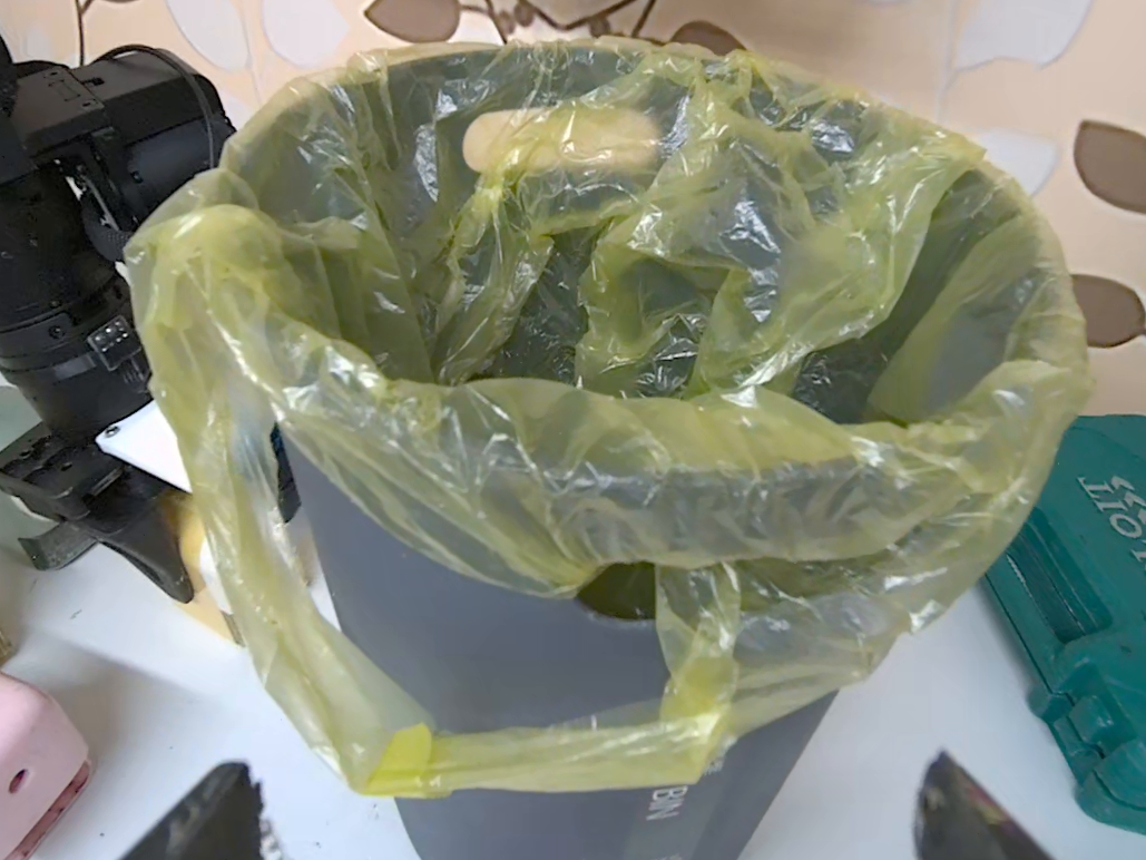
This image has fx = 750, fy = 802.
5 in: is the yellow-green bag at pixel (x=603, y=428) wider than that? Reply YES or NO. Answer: YES
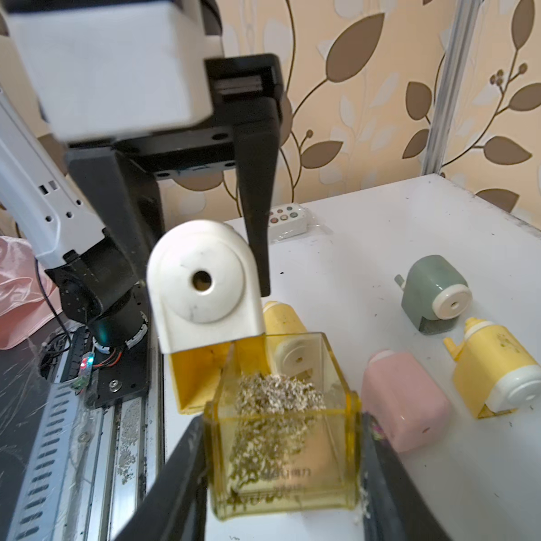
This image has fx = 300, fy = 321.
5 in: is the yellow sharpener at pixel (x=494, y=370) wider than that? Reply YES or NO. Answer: NO
